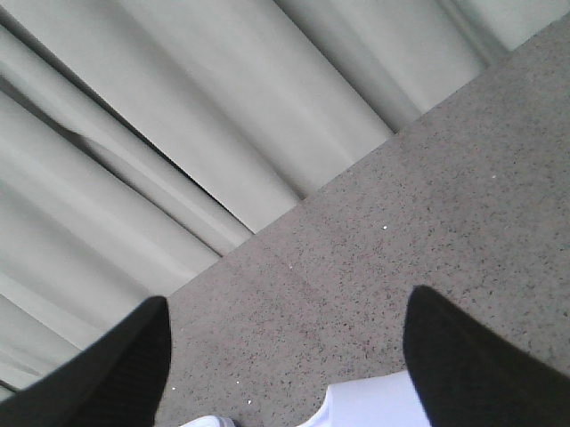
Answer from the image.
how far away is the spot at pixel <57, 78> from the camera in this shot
59.0 centimetres.

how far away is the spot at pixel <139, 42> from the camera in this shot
57.8 centimetres.

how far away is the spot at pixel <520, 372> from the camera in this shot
7.4 centimetres.

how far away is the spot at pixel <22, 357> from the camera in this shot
88.5 centimetres.

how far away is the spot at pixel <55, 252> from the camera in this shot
74.6 centimetres.

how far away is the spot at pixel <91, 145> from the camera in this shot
64.9 centimetres.

